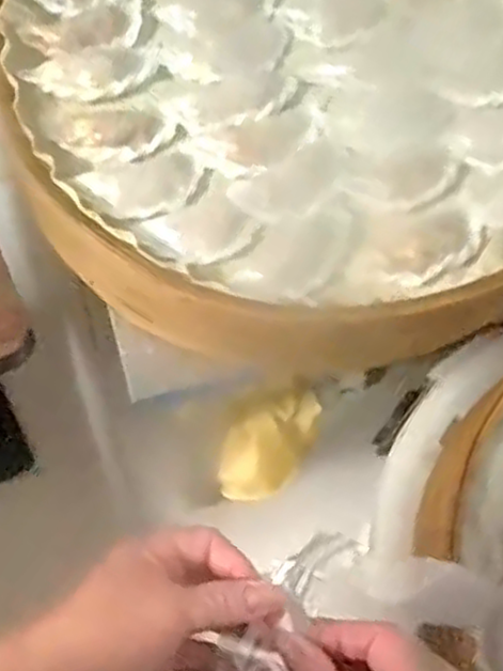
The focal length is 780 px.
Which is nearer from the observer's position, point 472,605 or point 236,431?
point 472,605

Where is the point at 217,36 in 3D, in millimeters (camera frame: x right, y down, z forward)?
(-30, -233, 653)

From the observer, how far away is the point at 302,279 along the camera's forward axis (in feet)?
1.870

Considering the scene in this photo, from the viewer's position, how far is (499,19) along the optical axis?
0.670 m

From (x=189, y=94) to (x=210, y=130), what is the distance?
42mm

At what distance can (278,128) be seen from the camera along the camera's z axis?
0.624 m

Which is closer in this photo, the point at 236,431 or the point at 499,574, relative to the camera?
the point at 499,574

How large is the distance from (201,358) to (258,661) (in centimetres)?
27.7

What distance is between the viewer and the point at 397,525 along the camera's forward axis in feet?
2.482

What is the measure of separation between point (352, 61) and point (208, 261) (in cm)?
21.8

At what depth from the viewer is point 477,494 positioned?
0.665 metres

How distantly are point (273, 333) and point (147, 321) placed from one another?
101 mm

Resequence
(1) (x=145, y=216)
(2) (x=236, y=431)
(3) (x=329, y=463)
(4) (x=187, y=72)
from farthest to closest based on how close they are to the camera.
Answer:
(3) (x=329, y=463)
(2) (x=236, y=431)
(4) (x=187, y=72)
(1) (x=145, y=216)

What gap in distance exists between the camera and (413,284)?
1.841ft

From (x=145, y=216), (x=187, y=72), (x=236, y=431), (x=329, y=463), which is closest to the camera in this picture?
(x=145, y=216)

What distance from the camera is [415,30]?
26.54 inches

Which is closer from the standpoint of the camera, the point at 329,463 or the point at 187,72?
the point at 187,72

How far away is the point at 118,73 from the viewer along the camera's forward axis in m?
0.622

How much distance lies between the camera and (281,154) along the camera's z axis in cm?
61.7

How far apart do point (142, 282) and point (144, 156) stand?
3.66 inches

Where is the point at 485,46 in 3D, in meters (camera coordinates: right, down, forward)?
(0.177, -0.218, 0.660)

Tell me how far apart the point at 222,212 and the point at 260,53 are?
14.6 centimetres

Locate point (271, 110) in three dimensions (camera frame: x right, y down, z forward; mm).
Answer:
(13, -167, 622)
